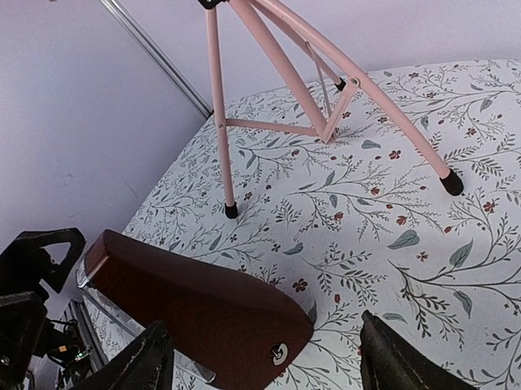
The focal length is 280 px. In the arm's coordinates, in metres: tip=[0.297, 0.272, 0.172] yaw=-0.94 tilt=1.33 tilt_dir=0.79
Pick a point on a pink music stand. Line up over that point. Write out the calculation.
Pink music stand: at (291, 24)
Spot straight below the gripper: (371, 376)
Gap right in the picture ~ 0.063 m, ignoring height (the point only appears left of the landing spot because of the viewpoint)
Gap up in the picture ~ 0.232 m
Picture right, in the arm's axes = (cos(yaw), sin(yaw)) = (cos(-0.94), sin(-0.94)) = (0.590, -0.808)
Picture up, in the arm's axes = (-sin(yaw), cos(yaw)) = (0.808, 0.590)
Move = gap right * picture right + gap up * picture up = 0.063 * (0.590, -0.808) + 0.232 * (0.808, 0.590) = (0.225, 0.086) m
Goal = tip + move = (0.297, 0.272) + (0.225, 0.086) = (0.522, 0.358) m
Length of the move = sqrt(0.225**2 + 0.086**2) = 0.241 m
Lined up before the move (within 0.02 m)? 0.241 >= 0.02, so no
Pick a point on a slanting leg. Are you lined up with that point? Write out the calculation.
Slanting leg: at (230, 207)
Spot straight below the gripper: (371, 376)
Gap right in the picture ~ -0.145 m
Gap up in the picture ~ 0.263 m
Picture right, in the arm's axes = (cos(yaw), sin(yaw)) = (cos(-0.94), sin(-0.94)) = (0.590, -0.808)
Picture up, in the arm's axes = (-sin(yaw), cos(yaw)) = (0.808, 0.590)
Move = gap right * picture right + gap up * picture up = -0.145 * (0.590, -0.808) + 0.263 * (0.808, 0.590) = (0.127, 0.272) m
Goal = tip + move = (0.297, 0.272) + (0.127, 0.272) = (0.424, 0.544) m
Length of the move = sqrt(0.127**2 + 0.272**2) = 0.300 m
Lined up (within 0.02 m)? 0.300 >= 0.02, so no
